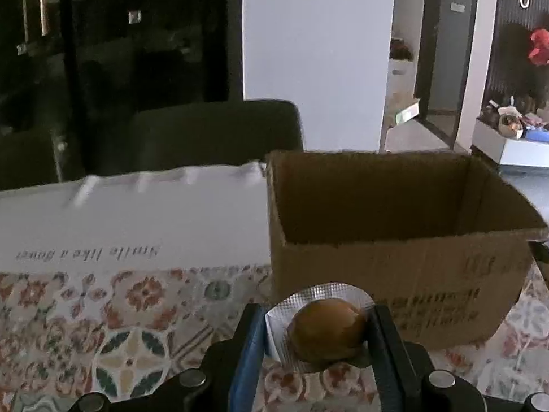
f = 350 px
<question>Was the camera aimed too far left to have the box at (406, 241) centred?</question>
<answer>yes</answer>
<question>Is the box at (406, 241) closer to the left or right edge of the photo?</question>
<answer>right</answer>
